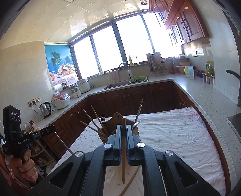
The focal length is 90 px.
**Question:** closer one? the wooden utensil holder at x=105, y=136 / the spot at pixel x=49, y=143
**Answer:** The wooden utensil holder at x=105, y=136.

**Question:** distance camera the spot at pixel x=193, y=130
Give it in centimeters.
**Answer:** 34.8 cm.

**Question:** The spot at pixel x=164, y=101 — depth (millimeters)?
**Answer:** 1305 mm.

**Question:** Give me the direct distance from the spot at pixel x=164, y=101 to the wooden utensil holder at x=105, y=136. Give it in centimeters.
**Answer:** 119.9 cm.

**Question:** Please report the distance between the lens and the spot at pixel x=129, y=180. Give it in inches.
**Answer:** 9.7 in.

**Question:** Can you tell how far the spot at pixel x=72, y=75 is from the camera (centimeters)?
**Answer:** 210.0 cm.

